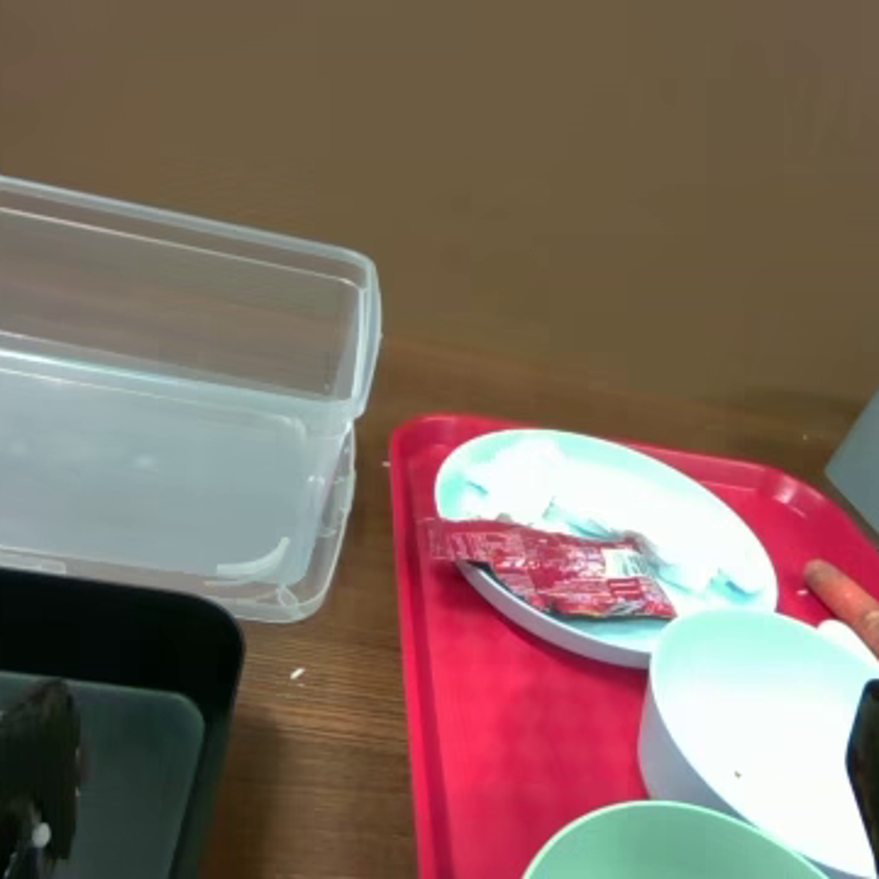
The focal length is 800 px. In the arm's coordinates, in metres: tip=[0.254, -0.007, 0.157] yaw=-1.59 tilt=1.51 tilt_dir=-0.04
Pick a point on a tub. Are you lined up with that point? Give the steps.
Tub: pixel (8, 367)
Where the gripper would land if it went straight down: below the picture
Offset right in the picture ≈ -0.140 m
Offset up in the picture ≈ 0.174 m
Picture right, in the arm's axes = (cos(yaw), sin(yaw)) = (cos(-1.59), sin(-1.59)) = (-0.019, -1.000)
Picture up, in the arm's axes = (-sin(yaw), cos(yaw)) = (1.000, -0.019)
Move = offset right × picture right + offset up × picture up = -0.140 × (-0.019, -1.000) + 0.174 × (1.000, -0.019) = (0.177, 0.137) m
Target = tip + move = (0.254, -0.007) + (0.177, 0.137) = (0.431, 0.130) m
Distance to move = √(0.177² + 0.137²) = 0.224 m
Lined up (within 0.02 m)? 0.224 ≥ 0.02, so no
